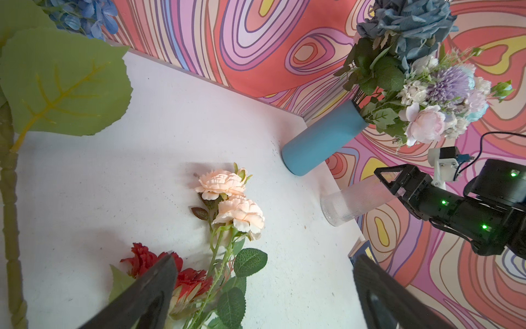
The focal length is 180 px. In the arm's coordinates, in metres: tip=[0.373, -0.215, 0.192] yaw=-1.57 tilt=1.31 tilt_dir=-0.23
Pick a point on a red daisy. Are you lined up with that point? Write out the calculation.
Red daisy: at (193, 280)
Where the gripper would land if lowered straight down: (149, 310)
Gap right in the image ≈ 0.013 m
Gap up in the image ≈ 0.016 m
Image right, in the arm's axes = (cos(yaw), sin(yaw)) = (cos(-1.57), sin(-1.57)) = (0.001, -1.000)
Image up, in the arm's axes = (-sin(yaw), cos(yaw)) = (1.000, 0.001)
Move = gap right × image right + gap up × image up = 0.013 × (0.001, -1.000) + 0.016 × (1.000, 0.001) = (0.016, -0.013) m
New position = tip + move = (0.373, -0.215) + (0.016, -0.013) = (0.389, -0.228) m
Length of the move = √(0.016² + (-0.013)²) = 0.021 m
Lined up (within 0.02 m)? 0.021 ≥ 0.02, so no
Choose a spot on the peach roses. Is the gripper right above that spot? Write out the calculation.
Peach roses: at (227, 196)
Where the gripper would land if lowered straight down: (149, 310)
Gap right in the image ≈ 0.041 m
Gap up in the image ≈ 0.121 m
Image right, in the arm's axes = (cos(yaw), sin(yaw)) = (cos(-1.57), sin(-1.57)) = (0.001, -1.000)
Image up, in the arm's axes = (-sin(yaw), cos(yaw)) = (1.000, 0.001)
Move = gap right × image right + gap up × image up = 0.041 × (0.001, -1.000) + 0.121 × (1.000, 0.001) = (0.121, -0.041) m
New position = tip + move = (0.373, -0.215) + (0.121, -0.041) = (0.494, -0.256) m
Length of the move = √(0.121² + (-0.041)²) = 0.128 m
Lined up (within 0.02 m)? 0.128 ≥ 0.02, so no
